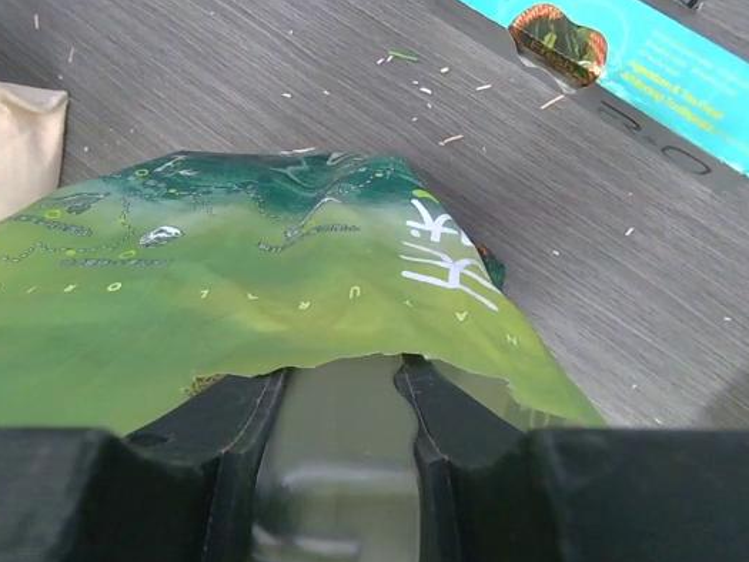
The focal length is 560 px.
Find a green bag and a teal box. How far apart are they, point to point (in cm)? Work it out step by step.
Green bag: at (173, 271), depth ≈ 16.8 cm
Teal box: at (655, 79), depth ≈ 24.9 cm
Gap in the image plane ≈ 20.9 cm
Depth gap = 24.9 - 16.8 = 8.1 cm
Total distance = √(gap in the image plane² + depth gap²) = √(20.9² + 8.1²) = 22.4 cm
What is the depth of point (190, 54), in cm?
36.6
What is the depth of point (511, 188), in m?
0.314
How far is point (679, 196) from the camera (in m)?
0.290
